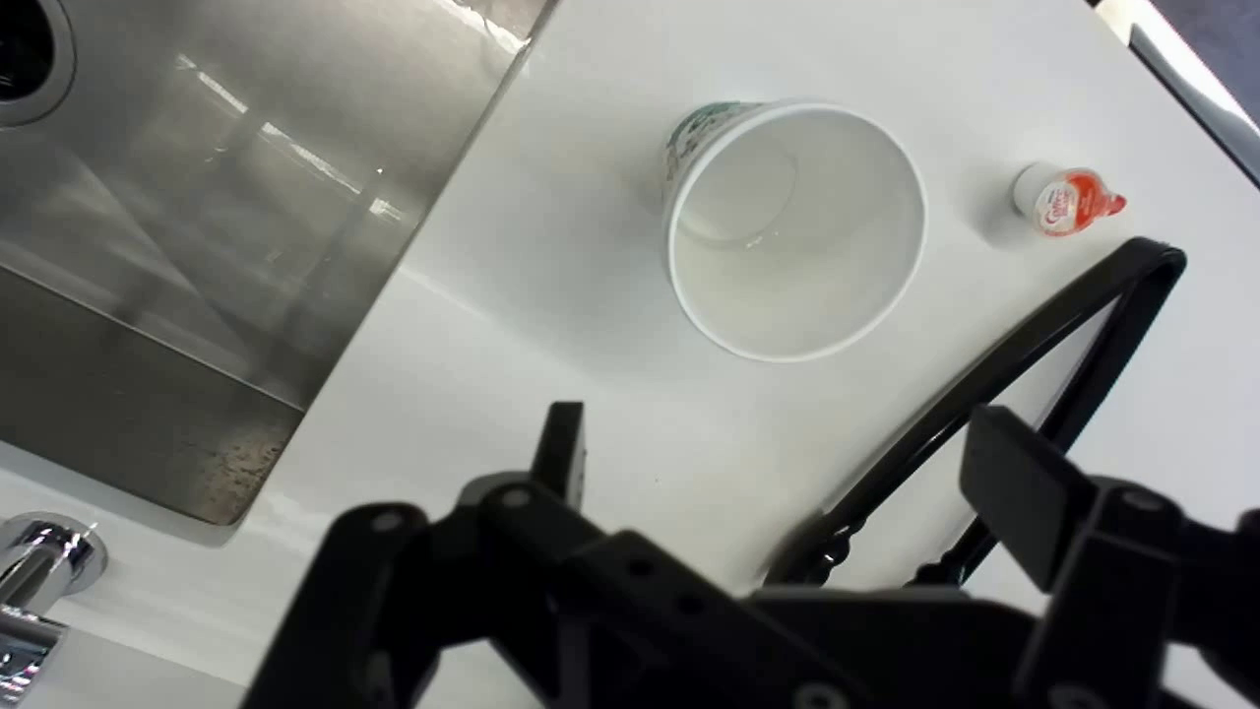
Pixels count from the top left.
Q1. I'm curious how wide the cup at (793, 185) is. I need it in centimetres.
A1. To fit around the cup at (793, 185), the fingers should spread 9 centimetres.

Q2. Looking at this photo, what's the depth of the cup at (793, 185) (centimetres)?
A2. From the lens, the cup at (793, 185) is about 35 centimetres away.

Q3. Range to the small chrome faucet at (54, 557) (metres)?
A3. In camera coordinates, the small chrome faucet at (54, 557) has a depth of 0.39 metres.

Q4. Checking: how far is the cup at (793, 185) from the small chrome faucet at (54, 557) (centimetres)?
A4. The small chrome faucet at (54, 557) lies at a distance from the cup at (793, 185) of about 44 centimetres.

